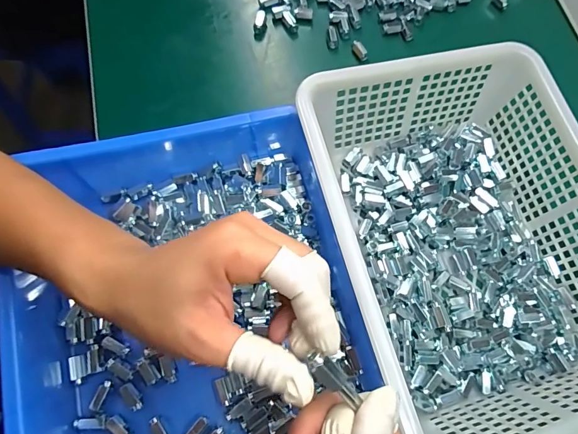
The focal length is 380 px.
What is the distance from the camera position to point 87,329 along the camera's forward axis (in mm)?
316

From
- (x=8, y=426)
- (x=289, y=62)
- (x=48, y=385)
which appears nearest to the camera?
(x=8, y=426)

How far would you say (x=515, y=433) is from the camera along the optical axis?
9.19 inches

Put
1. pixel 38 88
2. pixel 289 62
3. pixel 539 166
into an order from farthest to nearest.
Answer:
pixel 38 88 → pixel 289 62 → pixel 539 166

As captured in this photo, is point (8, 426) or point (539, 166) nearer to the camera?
point (8, 426)

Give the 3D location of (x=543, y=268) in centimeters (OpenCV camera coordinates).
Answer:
(24.6, 5.0, 33.9)

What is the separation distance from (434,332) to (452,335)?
16 millimetres

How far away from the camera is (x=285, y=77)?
0.436m

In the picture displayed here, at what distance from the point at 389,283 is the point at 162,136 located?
229mm

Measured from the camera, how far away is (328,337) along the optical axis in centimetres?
18.3

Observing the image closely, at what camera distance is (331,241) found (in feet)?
1.111

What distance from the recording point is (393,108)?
1.196 feet

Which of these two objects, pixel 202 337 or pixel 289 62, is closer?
pixel 202 337

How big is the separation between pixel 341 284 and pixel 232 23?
32.3cm

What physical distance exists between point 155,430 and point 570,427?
0.969 ft

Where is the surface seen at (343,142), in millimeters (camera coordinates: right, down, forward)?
(56, -73, 383)

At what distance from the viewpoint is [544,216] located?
1.105 ft

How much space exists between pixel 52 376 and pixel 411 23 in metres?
0.500

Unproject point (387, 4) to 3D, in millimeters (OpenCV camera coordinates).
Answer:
(121, -254, 466)

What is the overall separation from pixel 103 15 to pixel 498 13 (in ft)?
1.557

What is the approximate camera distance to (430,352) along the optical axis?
311 mm

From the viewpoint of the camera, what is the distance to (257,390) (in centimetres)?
29.9

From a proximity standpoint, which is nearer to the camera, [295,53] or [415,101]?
[415,101]
